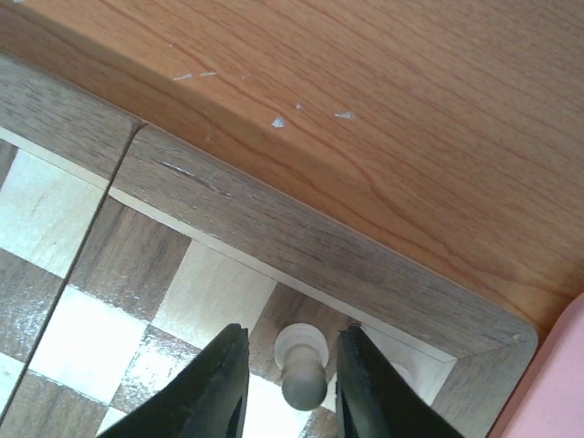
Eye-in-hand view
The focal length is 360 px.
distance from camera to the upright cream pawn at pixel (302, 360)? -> The upright cream pawn at pixel (302, 360) is at a depth of 90 mm.
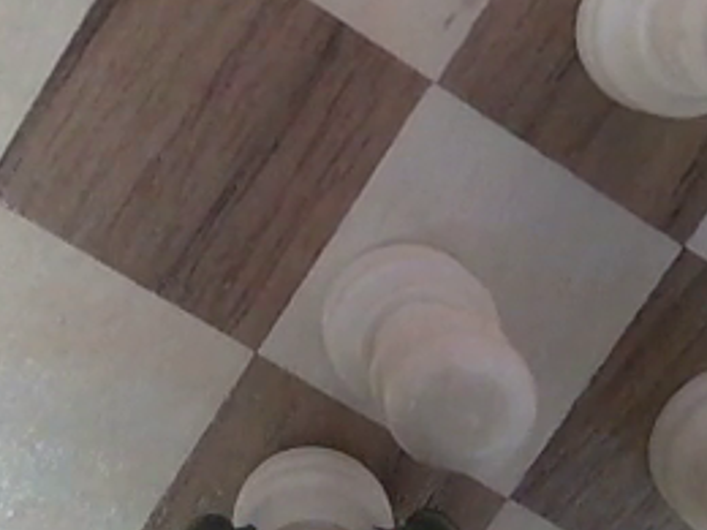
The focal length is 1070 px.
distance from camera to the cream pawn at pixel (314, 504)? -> The cream pawn at pixel (314, 504) is at a depth of 96 mm.
